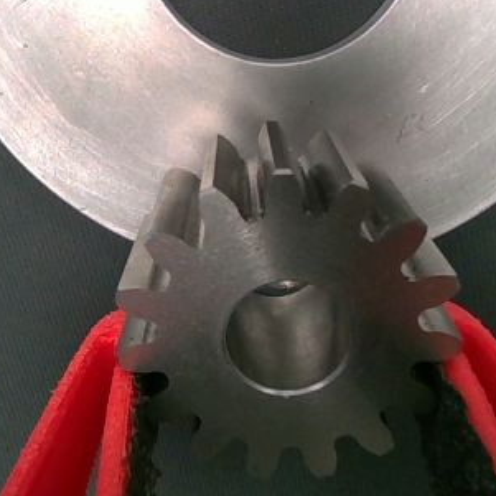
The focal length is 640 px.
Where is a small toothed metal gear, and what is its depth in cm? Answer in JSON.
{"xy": [277, 355], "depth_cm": 8.2}
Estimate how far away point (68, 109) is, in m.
0.129
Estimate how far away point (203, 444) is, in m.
0.080
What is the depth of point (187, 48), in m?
0.125
